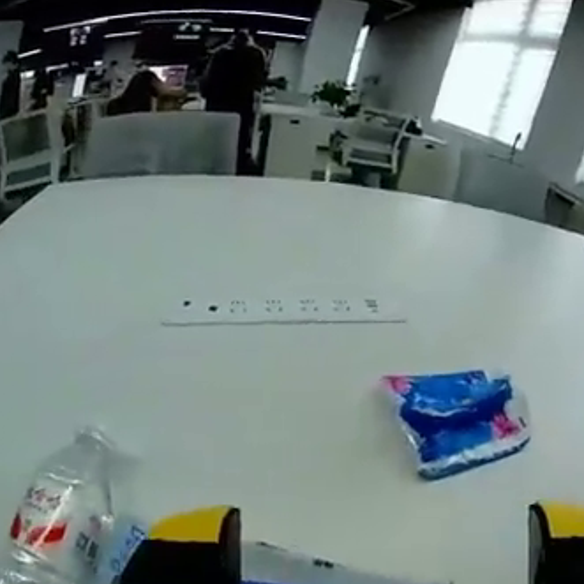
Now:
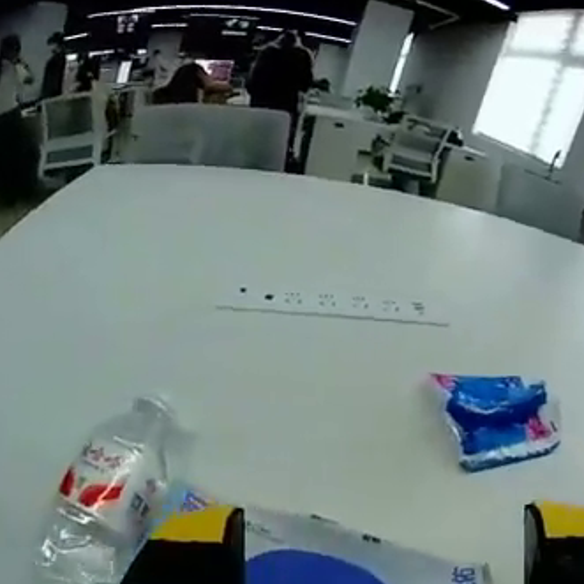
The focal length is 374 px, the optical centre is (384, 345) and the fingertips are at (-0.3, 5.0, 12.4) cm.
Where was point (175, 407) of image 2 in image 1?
[114, 438]
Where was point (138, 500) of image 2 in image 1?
[83, 539]
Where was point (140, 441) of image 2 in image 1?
[78, 477]
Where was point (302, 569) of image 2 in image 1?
out of view
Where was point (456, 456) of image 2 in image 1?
[413, 465]
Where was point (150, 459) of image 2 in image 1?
[93, 493]
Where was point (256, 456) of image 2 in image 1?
[201, 480]
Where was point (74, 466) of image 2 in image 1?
[21, 508]
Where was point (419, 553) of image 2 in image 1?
[376, 575]
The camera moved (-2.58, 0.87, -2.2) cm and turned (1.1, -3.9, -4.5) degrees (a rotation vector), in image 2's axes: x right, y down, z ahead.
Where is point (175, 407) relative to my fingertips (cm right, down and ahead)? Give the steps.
Same point in image 1: (114, 438)
Lens distortion: too large to triangulate
Depth by eye ~ 26.9 cm
Right of the camera ~ -17.2 cm
Down from the camera ~ 5.1 cm
Offset = (right, down, depth) - fingertips = (-17.2, 5.1, 26.9) - (-0.3, 5.0, 12.4) = (-16.9, 0.1, 14.5) cm
Between the fingers? no
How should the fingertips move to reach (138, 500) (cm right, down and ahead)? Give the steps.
Same point in image 1: (83, 539)
Lens distortion: too large to triangulate
Depth by eye ~ 16.7 cm
Right of the camera ~ -14.2 cm
Down from the camera ~ 8.9 cm
Offset = (right, down, depth) - fingertips = (-14.2, 8.9, 16.7) - (-0.3, 5.0, 12.4) = (-13.9, 3.9, 4.3) cm
Between the fingers? no
